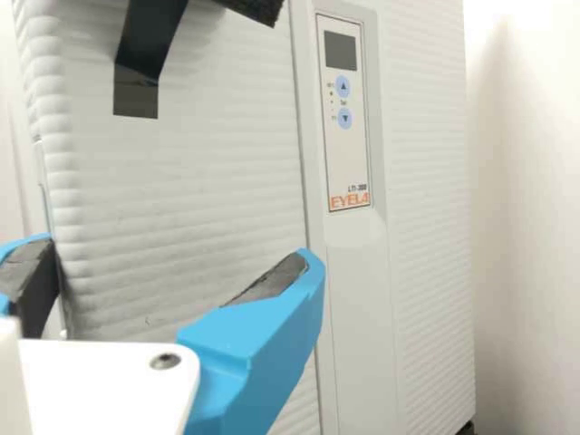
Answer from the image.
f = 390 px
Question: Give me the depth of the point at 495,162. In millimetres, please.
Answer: The point at 495,162 sits about 303 mm away.

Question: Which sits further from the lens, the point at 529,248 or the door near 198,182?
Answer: That's the point at 529,248.

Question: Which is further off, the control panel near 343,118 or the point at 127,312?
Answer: Probably the control panel near 343,118.

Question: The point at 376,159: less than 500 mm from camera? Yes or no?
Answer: yes

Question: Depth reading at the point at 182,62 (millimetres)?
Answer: Roughly 153 mm from the viewpoint.

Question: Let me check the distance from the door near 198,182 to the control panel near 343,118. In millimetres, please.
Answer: 84 mm

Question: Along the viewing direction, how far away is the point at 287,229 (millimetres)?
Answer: Around 185 mm.

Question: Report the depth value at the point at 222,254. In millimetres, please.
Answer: Roughly 167 mm from the viewpoint.

